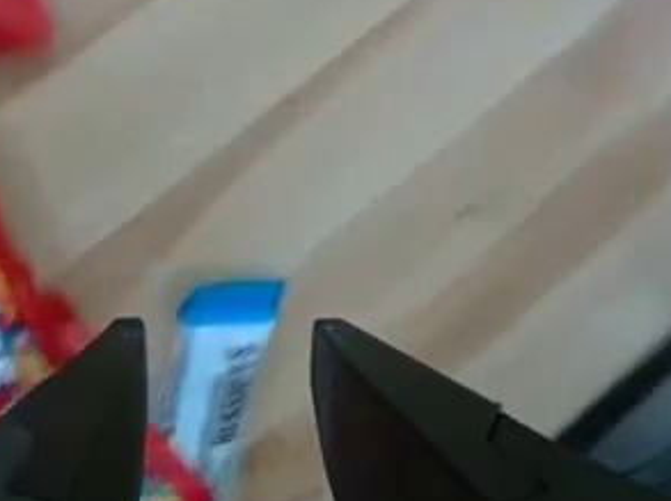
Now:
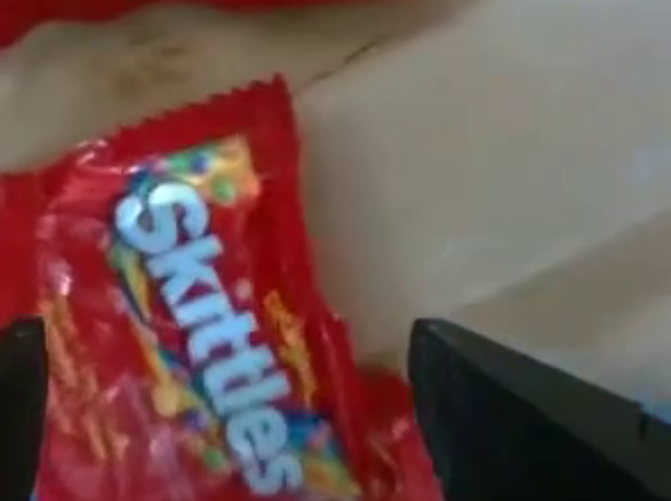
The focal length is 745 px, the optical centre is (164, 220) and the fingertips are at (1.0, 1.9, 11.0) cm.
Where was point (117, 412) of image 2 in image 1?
out of view
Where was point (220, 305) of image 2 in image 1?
out of view
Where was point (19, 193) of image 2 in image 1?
out of view
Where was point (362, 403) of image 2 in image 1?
[47, 314]
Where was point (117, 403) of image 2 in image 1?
out of view
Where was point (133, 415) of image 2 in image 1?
out of view
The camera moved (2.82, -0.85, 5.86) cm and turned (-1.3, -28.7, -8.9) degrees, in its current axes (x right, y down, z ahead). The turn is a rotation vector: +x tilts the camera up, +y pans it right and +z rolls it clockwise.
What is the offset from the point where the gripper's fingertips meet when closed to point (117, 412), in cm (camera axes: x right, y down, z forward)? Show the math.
In image 1: out of view, so can't triangulate
Estimated depth ≈ 13.0 cm
Right of the camera = (x - centre x) × depth / focal length = (117 - 164) × 13.0 / 745 = -0.8 cm
Down from the camera = (y - centre y) × depth / focal length = (412 - 220) × 13.0 / 745 = 3.4 cm
From the fingertips = (right, down, depth) - fingertips = (-0.8, 3.4, 13.0) - (1.0, 1.9, 11.0) = (-1.8, 1.5, 2.0) cm
Between the fingers? no
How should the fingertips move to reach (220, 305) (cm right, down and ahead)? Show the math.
In image 1: out of view, so can't triangulate
Estimated depth ≈ 12.0 cm
Right of the camera = (x - centre x) × depth / focal length = (220 - 164) × 12.0 / 745 = 0.9 cm
Down from the camera = (y - centre y) × depth / focal length = (305 - 220) × 12.0 / 745 = 1.4 cm
From the fingertips = (right, down, depth) - fingertips = (0.9, 1.4, 12.0) - (1.0, 1.9, 11.0) = (-0.1, -0.5, 1.0) cm
Between the fingers? maybe
